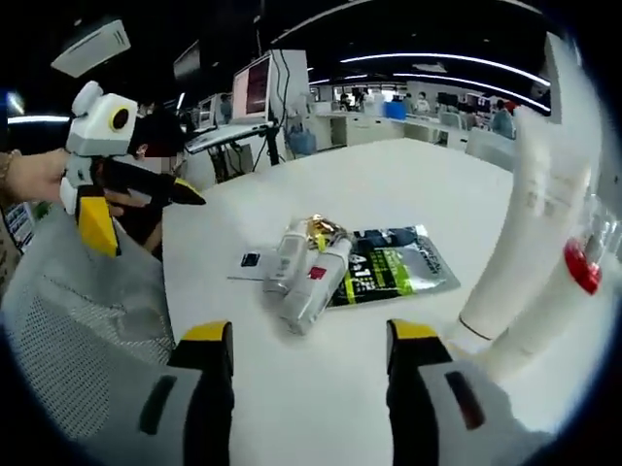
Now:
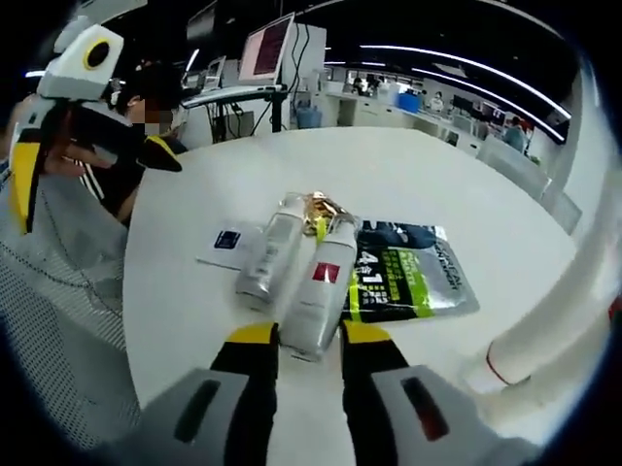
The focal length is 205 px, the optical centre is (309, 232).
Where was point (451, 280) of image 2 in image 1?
[431, 266]
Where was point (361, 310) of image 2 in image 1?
[355, 296]
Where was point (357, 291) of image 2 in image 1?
[351, 283]
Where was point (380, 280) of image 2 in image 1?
[368, 273]
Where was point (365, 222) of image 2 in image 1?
[355, 233]
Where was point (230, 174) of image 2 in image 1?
[242, 208]
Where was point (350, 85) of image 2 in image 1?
[337, 102]
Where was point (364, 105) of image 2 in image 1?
[354, 120]
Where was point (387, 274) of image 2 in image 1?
[374, 268]
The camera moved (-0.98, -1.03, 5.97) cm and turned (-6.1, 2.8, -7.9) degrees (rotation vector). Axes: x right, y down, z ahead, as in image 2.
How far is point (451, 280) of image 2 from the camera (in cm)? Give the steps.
Match in image 1: (431, 266)
Lens distortion: too large to triangulate
Depth by eye ≈ 16.2 cm
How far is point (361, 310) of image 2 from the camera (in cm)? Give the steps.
Match in image 1: (355, 296)
Lens distortion: too large to triangulate
Depth by eye ≈ 13.9 cm
